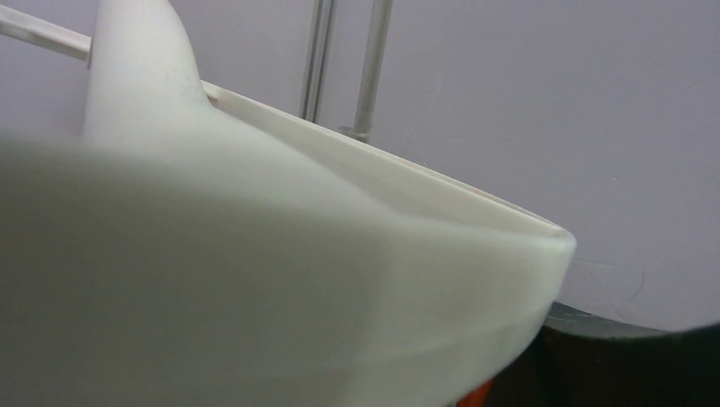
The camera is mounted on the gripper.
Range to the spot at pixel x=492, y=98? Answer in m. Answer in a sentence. I'd estimate 0.54 meters.
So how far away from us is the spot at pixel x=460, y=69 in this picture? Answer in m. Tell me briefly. About 0.56 meters.
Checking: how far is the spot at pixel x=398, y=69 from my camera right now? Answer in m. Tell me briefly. Roughly 0.62 meters from the viewpoint.
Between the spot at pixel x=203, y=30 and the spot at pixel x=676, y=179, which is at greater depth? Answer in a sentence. The spot at pixel x=203, y=30 is further away.
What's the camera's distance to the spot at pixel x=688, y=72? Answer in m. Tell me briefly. Depth: 0.42 meters.
